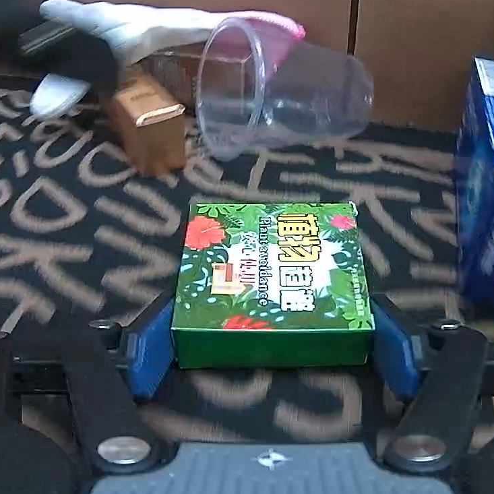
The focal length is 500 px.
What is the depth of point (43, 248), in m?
0.188
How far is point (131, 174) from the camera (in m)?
0.232
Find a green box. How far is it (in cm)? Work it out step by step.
Location: (274, 282)
Edge pixels: (176, 283), (366, 281)
Size in the image = √((366 − 176)² + (283 − 281)²) = 190 px
Real size ≈ 5.1 cm
Distance from the camera = focal length × real size / size in the image = 500 × 5.1 / 190 = 13.4 cm
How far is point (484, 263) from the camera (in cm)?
16.5
